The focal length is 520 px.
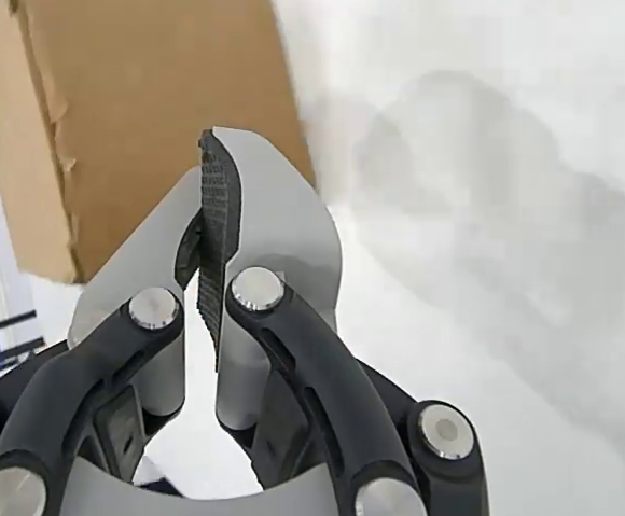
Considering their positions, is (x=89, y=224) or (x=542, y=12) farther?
(x=89, y=224)

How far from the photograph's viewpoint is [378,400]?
0.257ft

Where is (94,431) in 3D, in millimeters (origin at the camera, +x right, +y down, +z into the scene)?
(-30, 24, 71)

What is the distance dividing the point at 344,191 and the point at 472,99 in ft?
0.175

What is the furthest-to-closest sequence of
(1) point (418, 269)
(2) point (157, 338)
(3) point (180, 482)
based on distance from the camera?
(3) point (180, 482) → (1) point (418, 269) → (2) point (157, 338)

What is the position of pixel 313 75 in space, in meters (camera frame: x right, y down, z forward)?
(-0.001, -0.057, 0.159)

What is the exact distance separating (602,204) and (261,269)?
2.85 inches

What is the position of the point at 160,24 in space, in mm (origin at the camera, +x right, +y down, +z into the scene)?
(-45, -66, 136)

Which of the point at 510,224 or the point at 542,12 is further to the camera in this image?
the point at 510,224

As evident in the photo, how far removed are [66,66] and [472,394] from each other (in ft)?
0.463

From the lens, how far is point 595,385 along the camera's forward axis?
130 millimetres

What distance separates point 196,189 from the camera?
11.7 cm

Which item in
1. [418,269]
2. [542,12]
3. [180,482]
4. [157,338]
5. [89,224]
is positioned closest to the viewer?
[157,338]

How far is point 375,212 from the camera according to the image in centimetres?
16.1

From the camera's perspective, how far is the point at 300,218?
3.96 inches

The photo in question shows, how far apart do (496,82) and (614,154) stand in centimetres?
2.8

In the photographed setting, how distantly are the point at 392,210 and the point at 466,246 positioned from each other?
24 mm

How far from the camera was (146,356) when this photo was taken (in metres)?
0.079

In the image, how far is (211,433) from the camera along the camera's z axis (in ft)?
0.979

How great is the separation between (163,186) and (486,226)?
86mm

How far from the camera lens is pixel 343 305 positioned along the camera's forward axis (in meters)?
0.184

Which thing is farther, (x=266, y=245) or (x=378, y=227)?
(x=378, y=227)

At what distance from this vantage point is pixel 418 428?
0.079 meters
